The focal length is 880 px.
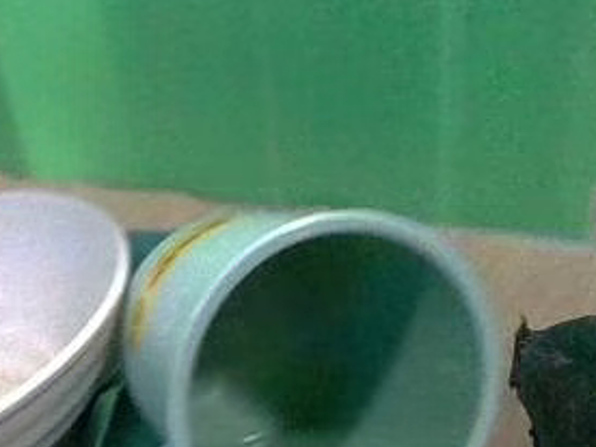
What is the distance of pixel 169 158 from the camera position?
43.1 cm

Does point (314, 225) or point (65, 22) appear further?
point (65, 22)

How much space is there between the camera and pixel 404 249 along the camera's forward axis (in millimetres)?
214

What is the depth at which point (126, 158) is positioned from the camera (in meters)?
0.44

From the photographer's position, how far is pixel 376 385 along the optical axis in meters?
0.23

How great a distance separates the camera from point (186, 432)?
181 mm

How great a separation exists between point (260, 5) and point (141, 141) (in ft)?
0.33

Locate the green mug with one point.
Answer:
(318, 387)

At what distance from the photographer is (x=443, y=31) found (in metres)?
0.34

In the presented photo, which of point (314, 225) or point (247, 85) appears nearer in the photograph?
point (314, 225)

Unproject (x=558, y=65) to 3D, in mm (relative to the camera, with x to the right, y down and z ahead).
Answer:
(90, -55, 330)

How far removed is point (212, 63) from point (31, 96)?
11.8 cm

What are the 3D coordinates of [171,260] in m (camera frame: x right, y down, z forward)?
(-0.032, 0.009, 0.217)

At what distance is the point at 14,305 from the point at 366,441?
0.13 metres

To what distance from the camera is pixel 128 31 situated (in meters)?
0.41

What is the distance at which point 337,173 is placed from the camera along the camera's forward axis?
1.282 feet

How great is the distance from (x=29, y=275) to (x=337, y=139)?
0.15 m

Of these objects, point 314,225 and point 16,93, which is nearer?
point 314,225
